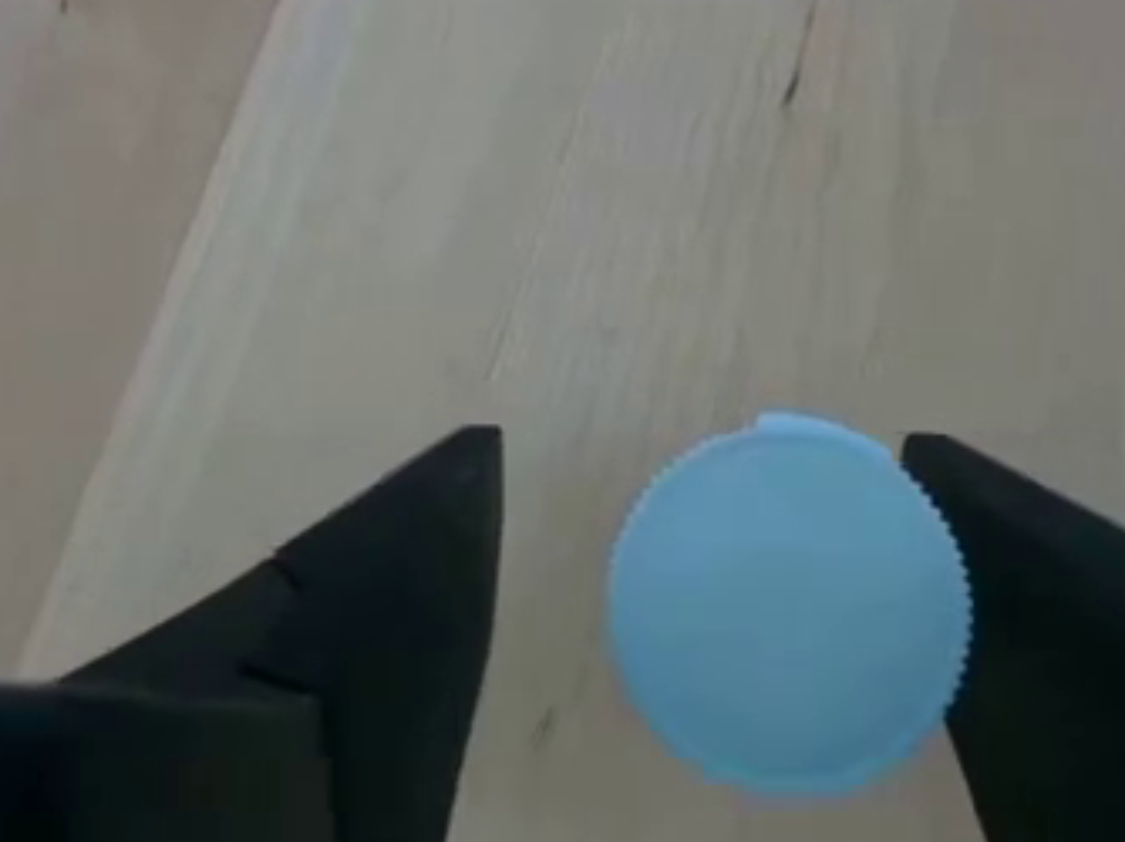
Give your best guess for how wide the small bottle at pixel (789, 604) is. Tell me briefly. It measures about 26 millimetres.
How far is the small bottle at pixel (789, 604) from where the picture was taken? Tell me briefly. Close to 78 millimetres.
